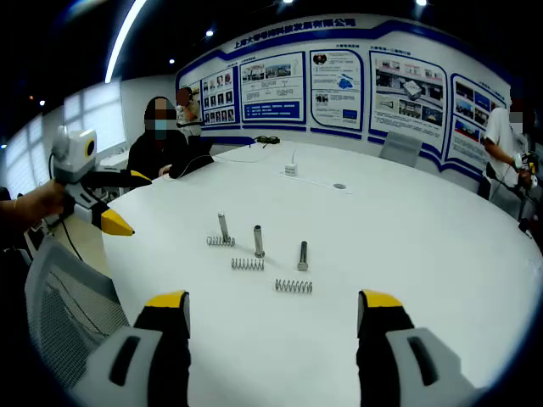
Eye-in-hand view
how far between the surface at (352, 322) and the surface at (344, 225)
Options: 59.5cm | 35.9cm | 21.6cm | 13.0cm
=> 21.6cm
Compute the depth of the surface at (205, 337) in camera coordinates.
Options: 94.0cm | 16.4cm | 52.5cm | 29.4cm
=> 16.4cm
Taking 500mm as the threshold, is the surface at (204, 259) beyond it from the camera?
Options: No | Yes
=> No
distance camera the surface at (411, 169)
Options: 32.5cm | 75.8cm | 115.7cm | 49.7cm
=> 75.8cm
